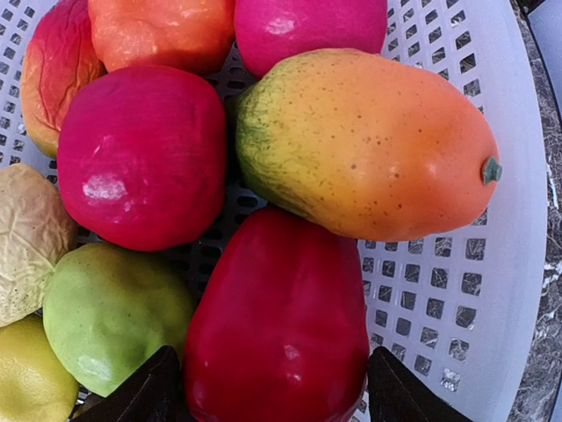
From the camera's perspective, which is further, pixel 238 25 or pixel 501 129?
pixel 238 25

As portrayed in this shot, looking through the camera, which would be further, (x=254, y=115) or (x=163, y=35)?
(x=163, y=35)

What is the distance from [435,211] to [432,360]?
0.06 m

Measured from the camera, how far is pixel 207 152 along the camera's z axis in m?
0.10

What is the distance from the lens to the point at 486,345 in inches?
2.51

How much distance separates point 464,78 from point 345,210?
0.07 m

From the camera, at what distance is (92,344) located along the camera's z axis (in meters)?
0.09

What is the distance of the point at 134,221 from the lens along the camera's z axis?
0.09 meters

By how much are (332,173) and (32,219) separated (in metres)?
0.12

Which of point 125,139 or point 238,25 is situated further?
point 238,25

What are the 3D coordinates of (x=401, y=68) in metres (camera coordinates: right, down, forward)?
(0.031, -0.034, 0.061)

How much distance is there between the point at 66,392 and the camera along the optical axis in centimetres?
11.0

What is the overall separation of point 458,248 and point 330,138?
0.06m

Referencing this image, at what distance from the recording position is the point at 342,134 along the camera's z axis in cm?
6.2

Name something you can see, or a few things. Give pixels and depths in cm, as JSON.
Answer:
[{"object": "green fruit", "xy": [110, 311], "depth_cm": 9.0}, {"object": "white basket", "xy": [518, 221], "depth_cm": 6.2}, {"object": "red pepper", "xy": [279, 326], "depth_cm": 8.4}, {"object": "mango", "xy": [369, 141], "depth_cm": 5.9}]

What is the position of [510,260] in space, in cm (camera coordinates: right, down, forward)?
(6.4, 1.3, 6.3)

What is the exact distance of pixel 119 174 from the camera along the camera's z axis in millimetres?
86

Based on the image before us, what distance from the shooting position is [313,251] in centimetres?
10.1
